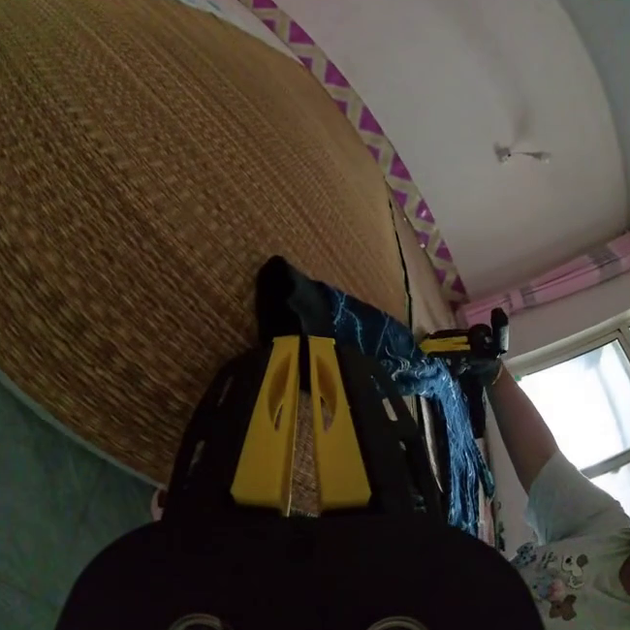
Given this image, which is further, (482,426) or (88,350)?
(482,426)

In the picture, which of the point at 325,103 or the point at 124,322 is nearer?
the point at 124,322

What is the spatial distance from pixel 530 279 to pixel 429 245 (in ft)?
4.865

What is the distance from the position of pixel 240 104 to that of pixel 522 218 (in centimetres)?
324.0

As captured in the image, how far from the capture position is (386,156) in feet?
7.908

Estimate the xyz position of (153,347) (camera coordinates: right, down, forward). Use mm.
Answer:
(-141, 26, 212)

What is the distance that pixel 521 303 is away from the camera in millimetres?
2724

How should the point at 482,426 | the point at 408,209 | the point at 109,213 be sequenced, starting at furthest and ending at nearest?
the point at 408,209 > the point at 482,426 > the point at 109,213

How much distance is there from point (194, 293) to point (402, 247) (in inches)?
57.81

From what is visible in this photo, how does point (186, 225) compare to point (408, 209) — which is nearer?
point (186, 225)

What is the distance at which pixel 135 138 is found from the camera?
0.852 feet

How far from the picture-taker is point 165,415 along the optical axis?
19.8cm

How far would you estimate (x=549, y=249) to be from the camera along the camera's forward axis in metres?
2.584

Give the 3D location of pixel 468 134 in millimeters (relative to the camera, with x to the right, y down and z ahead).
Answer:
(1461, -1752, 2058)

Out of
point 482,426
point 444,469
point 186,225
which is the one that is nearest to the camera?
point 186,225

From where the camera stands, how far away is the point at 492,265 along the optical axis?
2969mm

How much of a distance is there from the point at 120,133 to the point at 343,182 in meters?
0.828

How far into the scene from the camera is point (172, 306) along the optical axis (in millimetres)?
241

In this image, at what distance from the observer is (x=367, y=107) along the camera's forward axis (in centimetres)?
209.7

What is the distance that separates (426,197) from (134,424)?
10.156 feet

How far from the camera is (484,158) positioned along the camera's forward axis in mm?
2183

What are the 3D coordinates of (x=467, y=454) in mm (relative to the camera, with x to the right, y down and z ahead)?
(803, 706, 1170)

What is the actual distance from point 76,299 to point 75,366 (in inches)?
2.13
